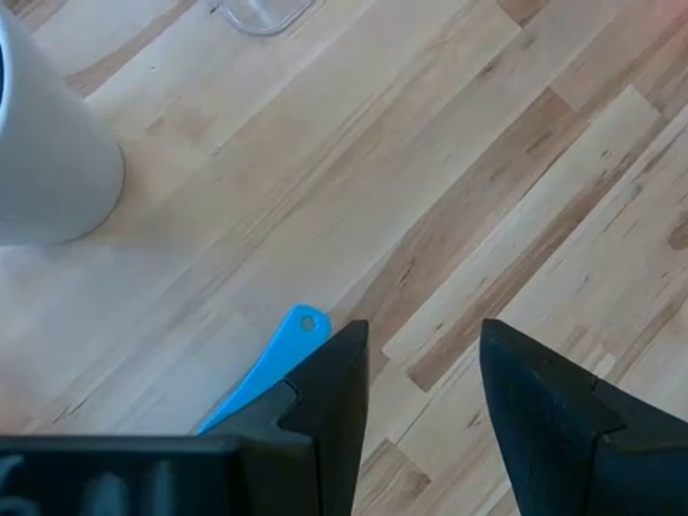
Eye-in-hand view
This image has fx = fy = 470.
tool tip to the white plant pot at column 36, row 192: 0.22 metres
